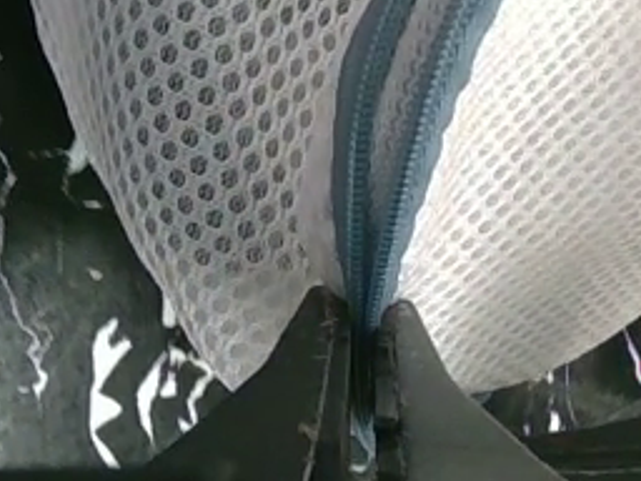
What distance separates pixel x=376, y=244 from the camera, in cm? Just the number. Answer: 13.2
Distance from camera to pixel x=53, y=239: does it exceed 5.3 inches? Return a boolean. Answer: True
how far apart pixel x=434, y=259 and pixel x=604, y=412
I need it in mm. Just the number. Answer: 170
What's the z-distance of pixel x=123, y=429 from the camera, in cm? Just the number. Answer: 20.9
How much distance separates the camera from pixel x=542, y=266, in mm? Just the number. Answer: 185
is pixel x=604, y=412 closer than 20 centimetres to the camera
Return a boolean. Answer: False
